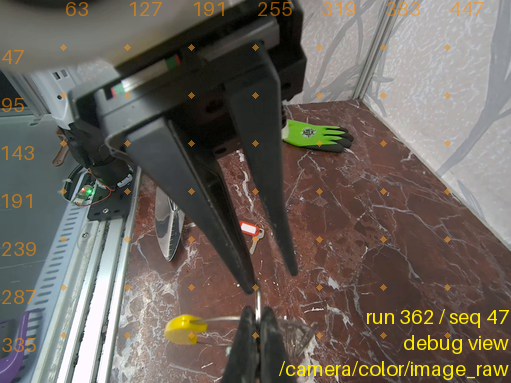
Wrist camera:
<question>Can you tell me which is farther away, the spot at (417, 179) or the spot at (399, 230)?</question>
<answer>spot at (417, 179)</answer>
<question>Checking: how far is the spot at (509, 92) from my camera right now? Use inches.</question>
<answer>16.8</answer>
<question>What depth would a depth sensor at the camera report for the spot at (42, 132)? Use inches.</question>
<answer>22.4</answer>
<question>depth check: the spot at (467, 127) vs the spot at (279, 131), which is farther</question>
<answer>spot at (467, 127)</answer>
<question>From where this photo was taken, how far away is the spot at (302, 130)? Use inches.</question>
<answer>24.0</answer>
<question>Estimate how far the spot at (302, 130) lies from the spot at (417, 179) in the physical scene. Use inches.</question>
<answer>12.1</answer>
